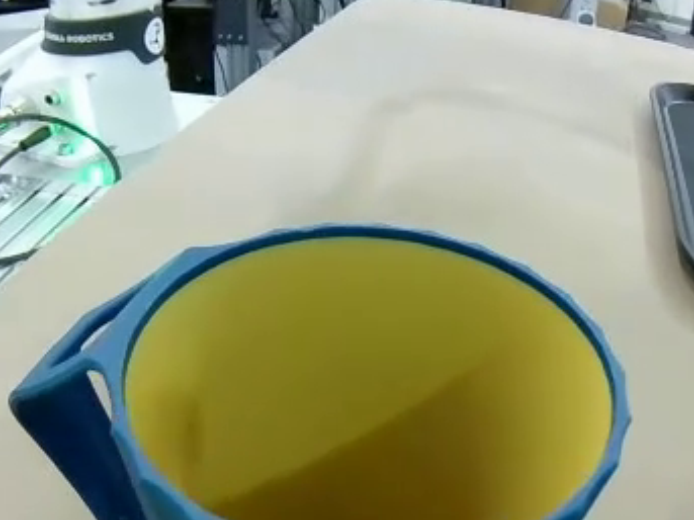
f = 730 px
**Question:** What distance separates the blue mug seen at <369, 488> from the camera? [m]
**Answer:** 0.169 meters.

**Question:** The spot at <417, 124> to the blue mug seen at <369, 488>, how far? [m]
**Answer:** 0.353 meters.

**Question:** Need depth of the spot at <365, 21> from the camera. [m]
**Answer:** 0.708 meters.

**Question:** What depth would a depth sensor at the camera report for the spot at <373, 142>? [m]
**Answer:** 0.456 meters.

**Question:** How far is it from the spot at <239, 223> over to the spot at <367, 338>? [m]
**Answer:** 0.231 meters.

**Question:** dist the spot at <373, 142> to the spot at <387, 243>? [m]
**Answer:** 0.325 meters.

